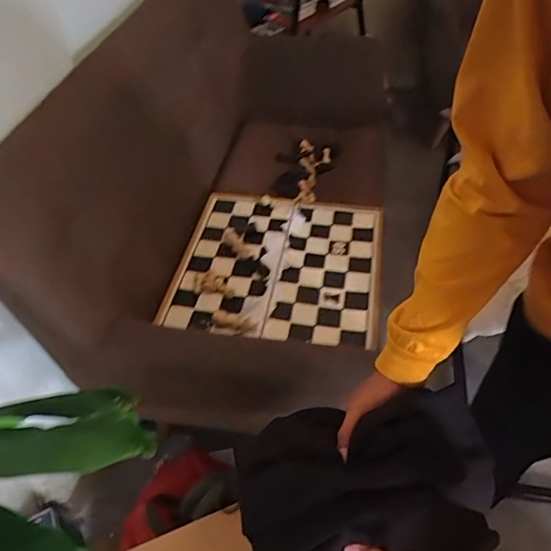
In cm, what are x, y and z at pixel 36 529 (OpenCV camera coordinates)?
(-27.4, 29.1, 53.5)

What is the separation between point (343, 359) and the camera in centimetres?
78.7

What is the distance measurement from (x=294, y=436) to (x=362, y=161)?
4.130 feet

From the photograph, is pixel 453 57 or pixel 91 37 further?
pixel 453 57

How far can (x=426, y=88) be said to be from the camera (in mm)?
2096

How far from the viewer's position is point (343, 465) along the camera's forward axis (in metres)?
0.49

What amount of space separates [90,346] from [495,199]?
632 millimetres

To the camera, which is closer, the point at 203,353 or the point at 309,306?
the point at 203,353

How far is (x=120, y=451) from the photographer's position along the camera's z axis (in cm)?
49.8

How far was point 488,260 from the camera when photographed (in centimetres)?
45.5

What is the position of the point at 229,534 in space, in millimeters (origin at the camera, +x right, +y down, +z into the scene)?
(-88, 500, 898)

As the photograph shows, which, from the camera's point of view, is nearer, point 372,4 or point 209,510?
point 209,510

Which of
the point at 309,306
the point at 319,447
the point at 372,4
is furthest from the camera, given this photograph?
the point at 372,4

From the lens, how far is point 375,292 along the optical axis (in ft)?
3.51

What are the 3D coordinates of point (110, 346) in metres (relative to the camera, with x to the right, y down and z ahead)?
(-0.277, 0.119, 0.780)

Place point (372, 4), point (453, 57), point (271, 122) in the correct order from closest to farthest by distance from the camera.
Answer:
point (271, 122) < point (372, 4) < point (453, 57)

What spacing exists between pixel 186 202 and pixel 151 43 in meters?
0.52

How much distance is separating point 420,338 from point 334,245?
2.239 feet

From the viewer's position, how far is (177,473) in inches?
48.57

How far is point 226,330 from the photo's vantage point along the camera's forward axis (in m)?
1.00

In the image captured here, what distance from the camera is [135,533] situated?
1053 mm

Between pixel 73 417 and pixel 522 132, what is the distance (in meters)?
0.59

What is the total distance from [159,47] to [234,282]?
0.68 m
